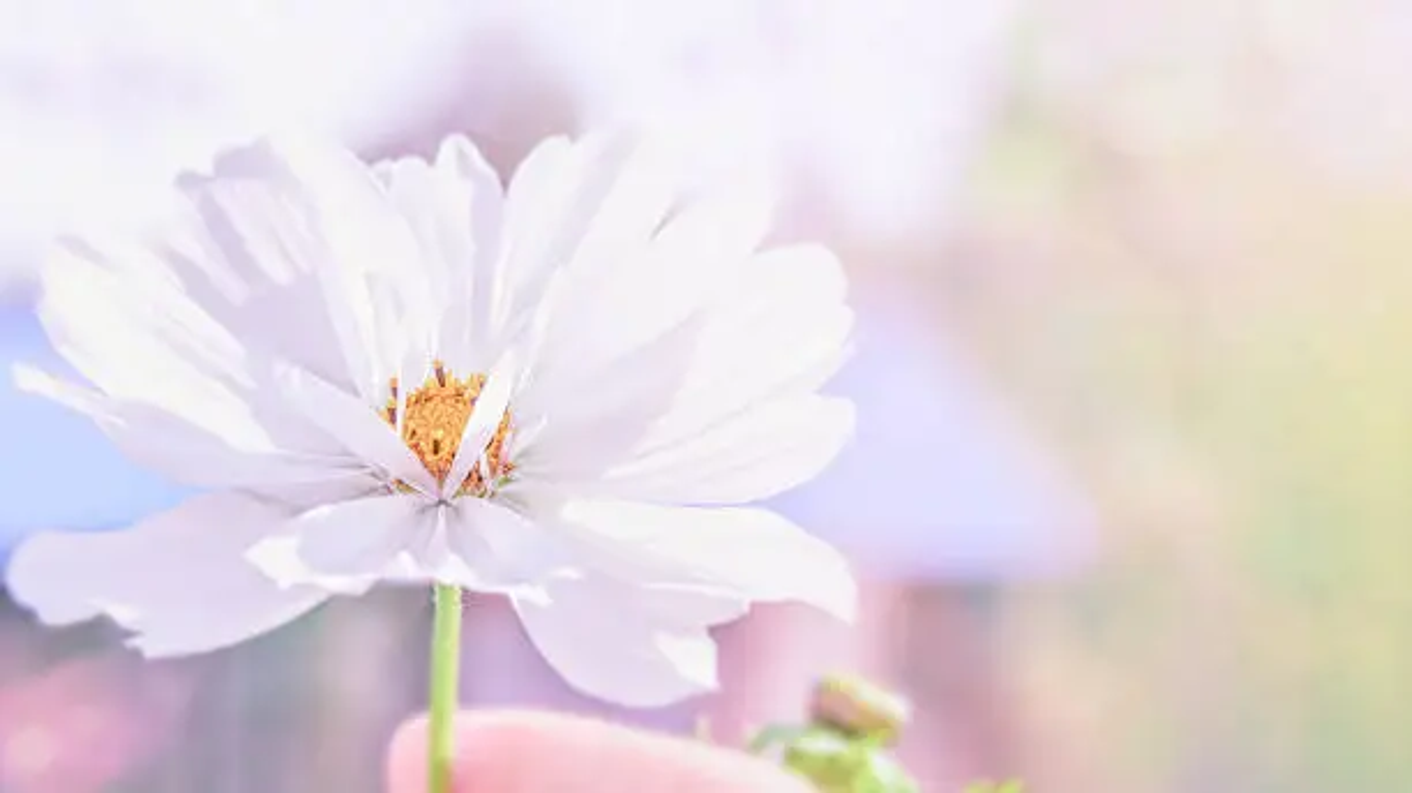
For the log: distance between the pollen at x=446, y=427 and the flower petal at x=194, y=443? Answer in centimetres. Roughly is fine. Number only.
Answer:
3
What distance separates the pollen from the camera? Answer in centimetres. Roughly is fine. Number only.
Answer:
29
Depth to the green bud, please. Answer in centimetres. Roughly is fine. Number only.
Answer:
35
